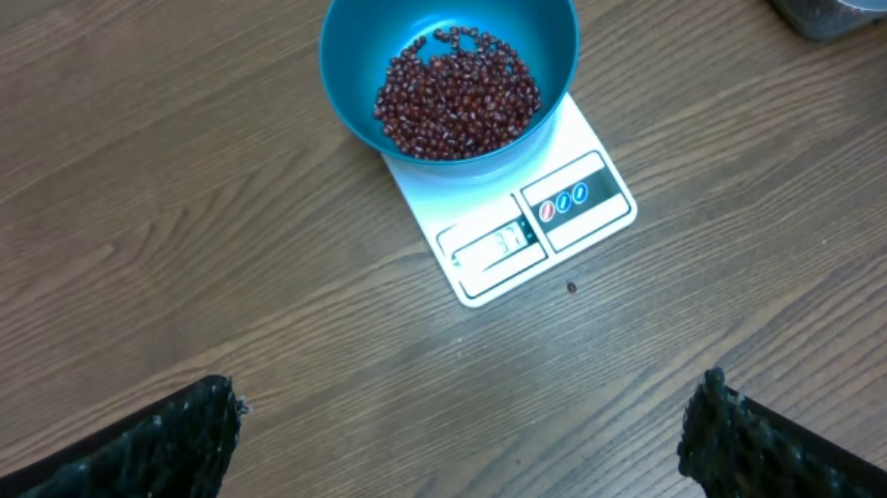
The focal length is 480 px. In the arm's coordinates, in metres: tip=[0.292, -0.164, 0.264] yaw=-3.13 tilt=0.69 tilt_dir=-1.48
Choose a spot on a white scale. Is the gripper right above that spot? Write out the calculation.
White scale: pixel (515, 211)
Spot straight below the gripper: (490, 364)
Error right in the image ≈ 0.019 m
Error up in the image ≈ 0.114 m
Image right, in the arm's axes = (cos(yaw), sin(yaw)) = (cos(-3.13), sin(-3.13)) = (-1.000, -0.012)
Image up, in the arm's axes = (-sin(yaw), cos(yaw)) = (0.012, -1.000)
Move = error right × image right + error up × image up = 0.019 × (-1.000, -0.012) + 0.114 × (0.012, -1.000) = (-0.018, -0.114) m
Target = tip + move = (0.292, -0.164) + (-0.018, -0.114) = (0.274, -0.278) m
Length of the move = √((-0.018)² + (-0.114)²) = 0.115 m
Lined up (within 0.02 m)? 0.115 ≥ 0.02, so no
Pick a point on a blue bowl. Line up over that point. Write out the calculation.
Blue bowl: pixel (390, 6)
Spot straight below the gripper: (490, 364)
Error right in the image ≈ -0.073 m
Error up in the image ≈ 0.259 m
Image right, in the arm's axes = (cos(yaw), sin(yaw)) = (cos(-3.13), sin(-3.13)) = (-1.000, -0.012)
Image up, in the arm's axes = (-sin(yaw), cos(yaw)) = (0.012, -1.000)
Move = error right × image right + error up × image up = -0.073 × (-1.000, -0.012) + 0.259 × (0.012, -1.000) = (0.076, -0.258) m
Target = tip + move = (0.292, -0.164) + (0.076, -0.258) = (0.368, -0.422) m
Length of the move = √(0.076² + (-0.258)²) = 0.269 m
Already lined up (within 0.02 m)? 0.269 ≥ 0.02, so no
